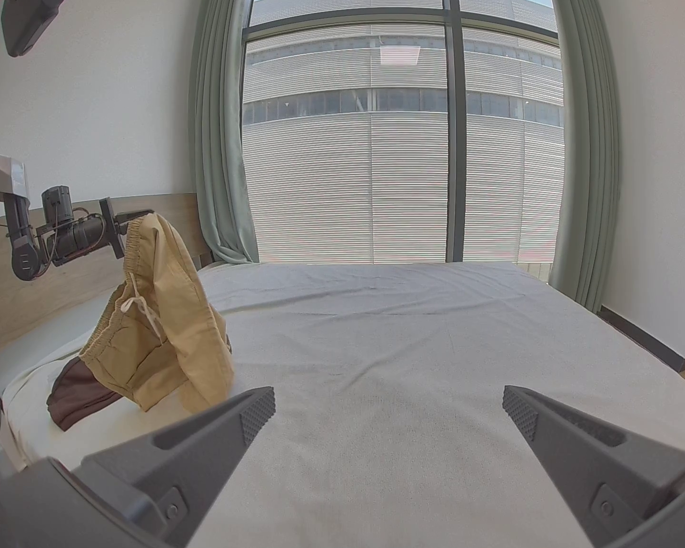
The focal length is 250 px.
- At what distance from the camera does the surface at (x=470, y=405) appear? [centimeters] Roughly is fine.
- It's about 39 centimeters away.
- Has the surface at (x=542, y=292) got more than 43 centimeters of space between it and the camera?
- yes
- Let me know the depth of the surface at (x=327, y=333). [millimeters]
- Depth: 723 millimeters.
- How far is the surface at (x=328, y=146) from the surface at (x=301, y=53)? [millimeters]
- ~712 millimeters
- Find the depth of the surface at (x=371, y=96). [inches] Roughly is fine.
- Maybe 52 inches.
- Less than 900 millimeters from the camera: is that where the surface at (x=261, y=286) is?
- no
